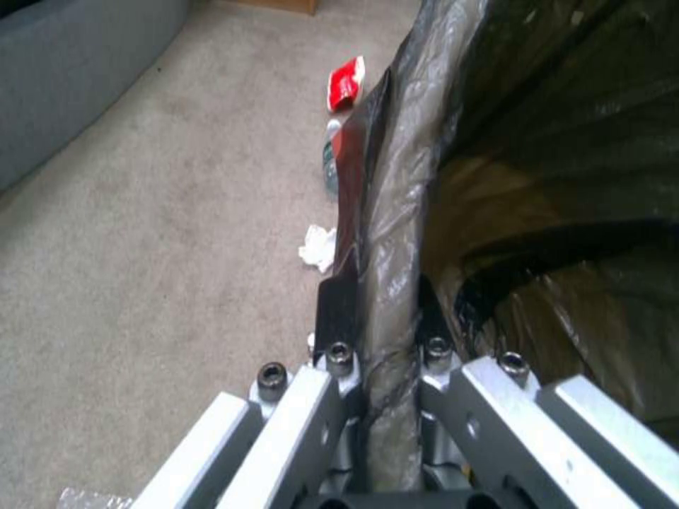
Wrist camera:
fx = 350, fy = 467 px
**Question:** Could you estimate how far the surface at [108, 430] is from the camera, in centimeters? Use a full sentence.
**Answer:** From where the picture was taken, the surface at [108, 430] is about 41.9 cm away.

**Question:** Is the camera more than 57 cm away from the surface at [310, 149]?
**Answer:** yes

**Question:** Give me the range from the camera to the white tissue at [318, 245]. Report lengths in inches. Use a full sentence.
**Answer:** The white tissue at [318, 245] has a depth from the camera of 24.7 in.

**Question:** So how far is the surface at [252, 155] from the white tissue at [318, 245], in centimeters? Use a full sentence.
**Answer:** From the surface at [252, 155] to the white tissue at [318, 245] it is 25.3 cm.

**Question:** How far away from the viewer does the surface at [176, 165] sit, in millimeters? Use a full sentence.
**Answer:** Measured from the camera, the surface at [176, 165] is 715 mm away.

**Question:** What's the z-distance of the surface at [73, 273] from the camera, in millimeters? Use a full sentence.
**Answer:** The distance between the lens and the surface at [73, 273] is 534 mm.

